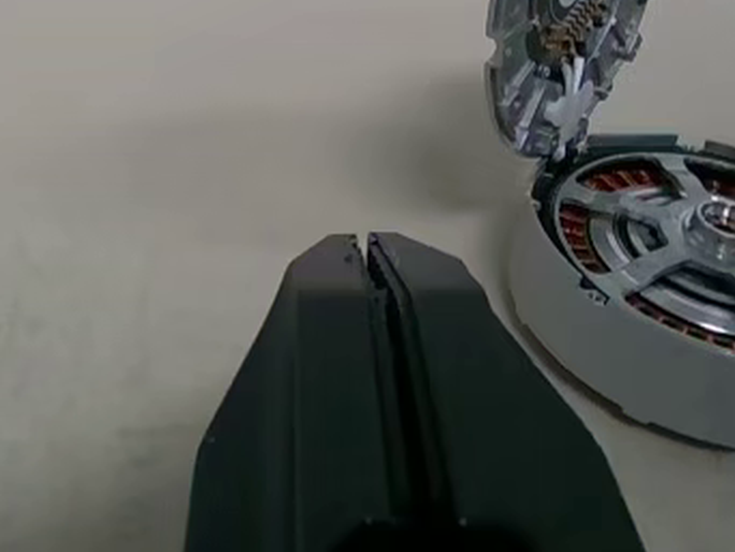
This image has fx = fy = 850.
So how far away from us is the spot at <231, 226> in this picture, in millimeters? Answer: I'd estimate 220 mm.
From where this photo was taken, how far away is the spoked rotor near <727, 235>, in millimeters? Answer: Close to 204 mm.
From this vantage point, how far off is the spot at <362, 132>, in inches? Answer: Close to 10.6 in.
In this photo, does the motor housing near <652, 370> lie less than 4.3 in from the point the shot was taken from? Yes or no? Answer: no
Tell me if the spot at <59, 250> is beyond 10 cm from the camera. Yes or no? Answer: yes
